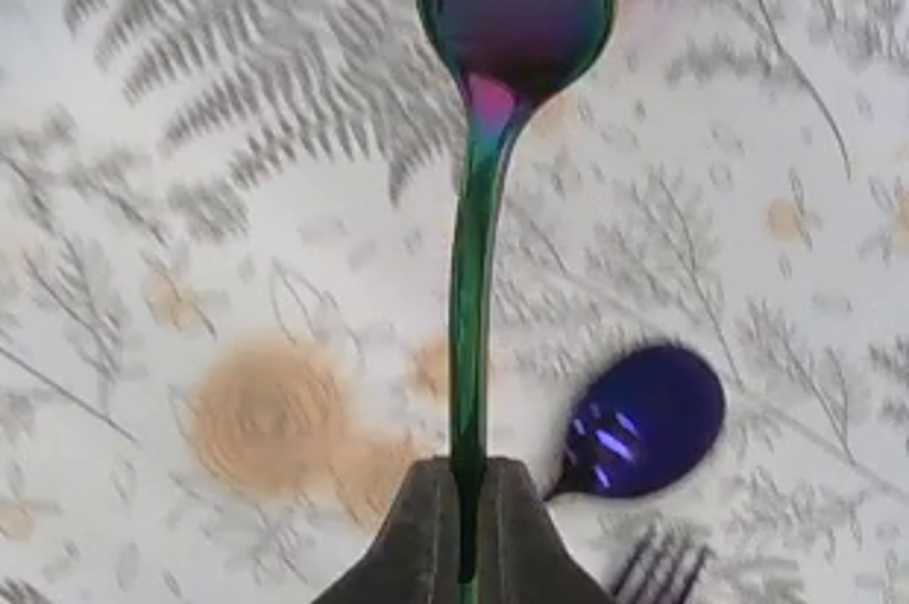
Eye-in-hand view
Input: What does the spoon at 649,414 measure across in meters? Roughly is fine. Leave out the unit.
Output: 0.04
